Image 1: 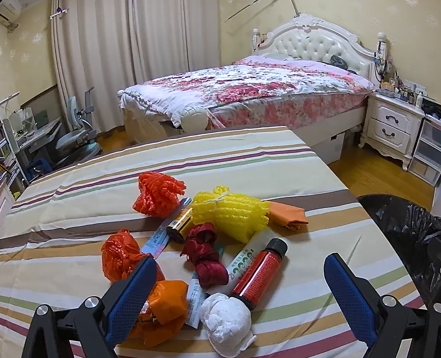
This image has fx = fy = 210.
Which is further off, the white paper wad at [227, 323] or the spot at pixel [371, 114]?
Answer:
The spot at pixel [371, 114].
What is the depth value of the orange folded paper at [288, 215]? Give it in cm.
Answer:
21 centimeters.
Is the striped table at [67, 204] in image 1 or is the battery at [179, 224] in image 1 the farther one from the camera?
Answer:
The striped table.
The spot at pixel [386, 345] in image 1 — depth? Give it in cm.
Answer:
3 centimeters.
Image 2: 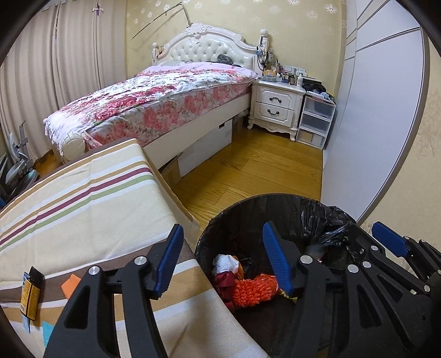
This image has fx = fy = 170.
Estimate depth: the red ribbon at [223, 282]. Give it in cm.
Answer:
21 centimeters.
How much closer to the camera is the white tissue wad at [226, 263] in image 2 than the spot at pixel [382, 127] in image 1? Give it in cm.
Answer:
111 centimeters.
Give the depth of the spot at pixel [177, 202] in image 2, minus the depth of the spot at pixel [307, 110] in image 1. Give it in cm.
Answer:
-57 centimeters.
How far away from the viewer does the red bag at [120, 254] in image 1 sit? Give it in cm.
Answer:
17 centimeters.
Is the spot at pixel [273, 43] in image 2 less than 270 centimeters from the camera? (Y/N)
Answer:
Y.
